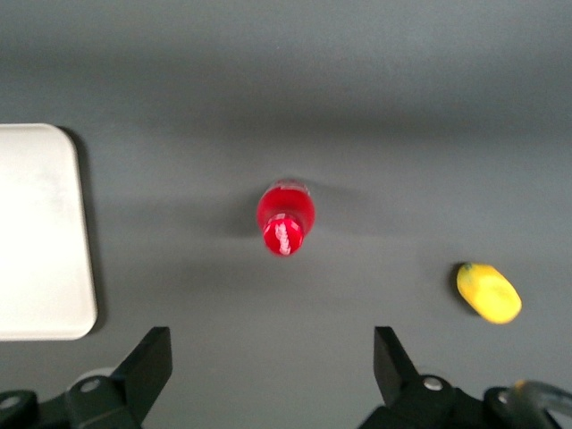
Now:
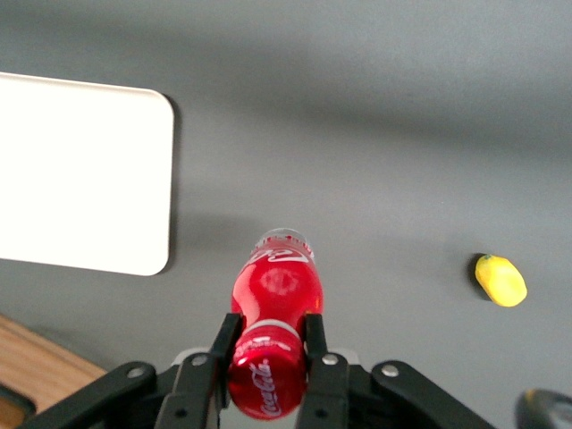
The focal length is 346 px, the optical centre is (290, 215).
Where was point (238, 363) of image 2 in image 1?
moved
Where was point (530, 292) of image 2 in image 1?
[525, 303]
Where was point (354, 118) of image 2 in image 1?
[285, 124]
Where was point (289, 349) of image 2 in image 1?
moved
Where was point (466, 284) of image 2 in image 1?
[450, 301]
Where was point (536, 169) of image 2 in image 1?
[510, 155]
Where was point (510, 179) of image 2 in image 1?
[482, 171]
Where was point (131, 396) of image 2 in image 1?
on the gripper
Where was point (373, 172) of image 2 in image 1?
[318, 185]
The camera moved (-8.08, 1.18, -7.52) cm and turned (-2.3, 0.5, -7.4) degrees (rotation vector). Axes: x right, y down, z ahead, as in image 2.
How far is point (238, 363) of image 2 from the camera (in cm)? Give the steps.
Same point in image 1: it moved, so can't triangulate
Depth by eye ≈ 11.1 cm
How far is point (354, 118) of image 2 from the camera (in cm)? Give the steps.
Same point in image 1: (285, 124)
Lens distortion: small
With the camera's turn undone = (285, 124) rotated by (2.3, -0.5, 7.4) degrees = (295, 109)
Parallax in x = 295 − 354 = -59 px
Pixels from centre = 295 − 290 = 5 px
Depth = (focal length × move right − pixels from centre × move ahead) ÷ parallax = (346 × (-8.08) − 5 × (-7.52)) ÷ (-59) = (-2795.68 − (-37.6)) ÷ (-59) = -2758.08 ÷ (-59) = 46.7 cm
